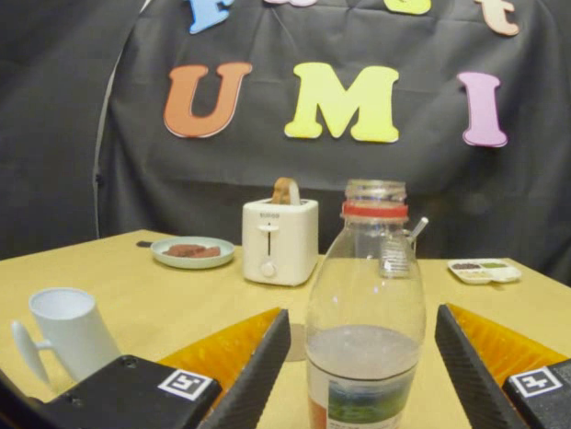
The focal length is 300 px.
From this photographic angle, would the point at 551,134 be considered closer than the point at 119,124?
Yes

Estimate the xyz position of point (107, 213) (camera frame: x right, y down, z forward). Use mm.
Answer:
(-711, 8, 1034)

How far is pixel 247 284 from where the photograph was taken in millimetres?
539

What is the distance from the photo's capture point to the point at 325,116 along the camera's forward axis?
849 millimetres

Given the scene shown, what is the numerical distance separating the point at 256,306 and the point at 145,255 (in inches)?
14.53

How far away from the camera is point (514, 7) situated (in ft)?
2.198

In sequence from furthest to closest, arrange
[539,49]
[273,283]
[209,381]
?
1. [539,49]
2. [273,283]
3. [209,381]

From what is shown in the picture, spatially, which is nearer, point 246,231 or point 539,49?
point 246,231

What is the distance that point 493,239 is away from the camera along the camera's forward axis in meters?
0.772

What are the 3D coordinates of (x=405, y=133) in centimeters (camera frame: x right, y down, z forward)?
(34.3, -27.5, 80.2)

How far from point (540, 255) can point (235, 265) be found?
0.951m

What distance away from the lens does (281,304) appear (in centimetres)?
45.8

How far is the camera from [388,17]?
80.2 centimetres

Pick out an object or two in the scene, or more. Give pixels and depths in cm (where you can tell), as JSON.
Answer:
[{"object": "coaster", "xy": [296, 343]}, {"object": "plate", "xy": [193, 264], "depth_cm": 59.7}, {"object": "small tray", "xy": [485, 272], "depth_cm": 51.1}, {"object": "bottle", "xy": [365, 331]}, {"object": "white cup", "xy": [72, 331]}, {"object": "white toaster", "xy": [279, 240], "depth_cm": 52.2}]

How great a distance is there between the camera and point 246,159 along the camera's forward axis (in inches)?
35.36

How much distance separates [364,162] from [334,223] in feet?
0.717

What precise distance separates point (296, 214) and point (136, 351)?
0.357 metres

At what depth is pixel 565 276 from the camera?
2.327ft
